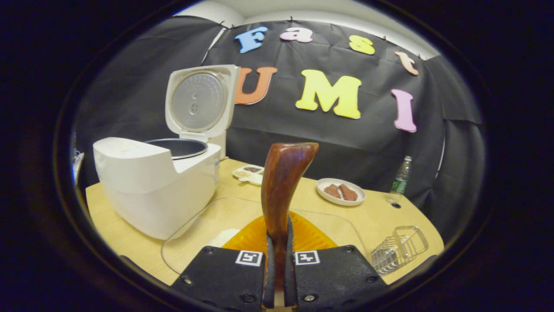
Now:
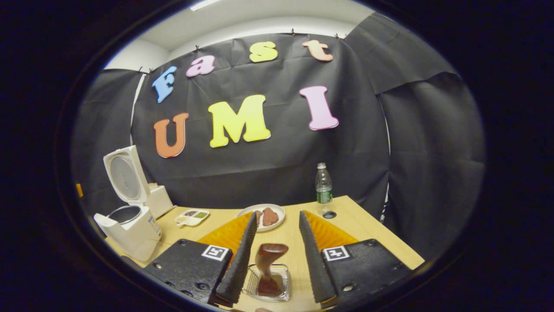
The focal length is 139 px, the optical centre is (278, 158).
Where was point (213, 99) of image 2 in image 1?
[308, 66]
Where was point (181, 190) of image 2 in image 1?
[240, 142]
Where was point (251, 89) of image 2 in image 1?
[348, 71]
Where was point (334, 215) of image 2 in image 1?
[398, 207]
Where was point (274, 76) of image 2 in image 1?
[370, 69]
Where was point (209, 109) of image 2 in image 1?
[303, 72]
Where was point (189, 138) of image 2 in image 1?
[272, 91]
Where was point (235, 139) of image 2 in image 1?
[325, 108]
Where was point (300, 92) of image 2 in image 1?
[392, 91]
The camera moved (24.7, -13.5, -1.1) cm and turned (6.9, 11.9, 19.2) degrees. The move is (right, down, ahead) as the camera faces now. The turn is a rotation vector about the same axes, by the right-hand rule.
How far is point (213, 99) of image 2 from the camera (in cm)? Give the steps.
Match in image 1: (308, 66)
Lens distortion: too large to triangulate
Depth ≈ 71.6 cm
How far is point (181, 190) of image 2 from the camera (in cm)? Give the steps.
Match in image 1: (240, 142)
Lens distortion: too large to triangulate
Depth ≈ 69.4 cm
